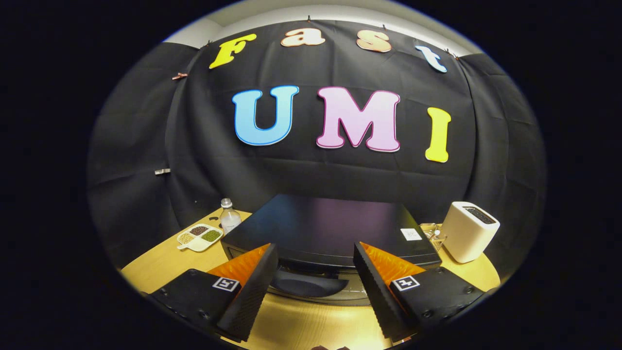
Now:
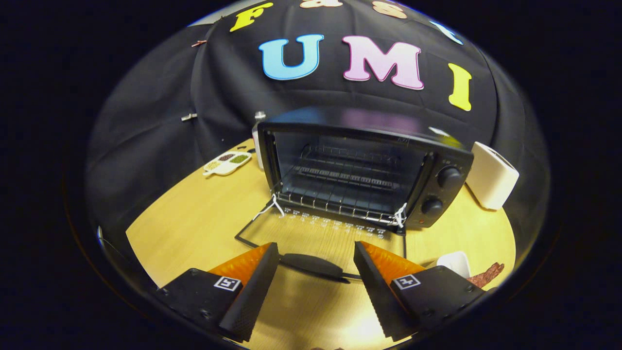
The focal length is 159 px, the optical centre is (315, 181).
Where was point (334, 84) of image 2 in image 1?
[306, 153]
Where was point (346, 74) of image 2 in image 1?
[319, 140]
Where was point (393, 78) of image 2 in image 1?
[368, 142]
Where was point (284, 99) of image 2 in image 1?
[255, 168]
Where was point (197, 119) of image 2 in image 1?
[170, 175]
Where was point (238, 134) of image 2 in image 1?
[210, 198]
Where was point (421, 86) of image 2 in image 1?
[396, 147]
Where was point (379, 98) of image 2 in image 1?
[352, 168]
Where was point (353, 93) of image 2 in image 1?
[325, 163]
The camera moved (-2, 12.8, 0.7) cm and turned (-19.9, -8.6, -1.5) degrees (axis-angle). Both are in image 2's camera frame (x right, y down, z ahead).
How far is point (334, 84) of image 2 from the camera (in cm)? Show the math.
In image 1: (306, 153)
Lens distortion: too large to triangulate
Depth ≈ 57.2 cm
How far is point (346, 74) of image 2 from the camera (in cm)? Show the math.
In image 1: (319, 140)
Lens distortion: too large to triangulate
Depth ≈ 52.9 cm
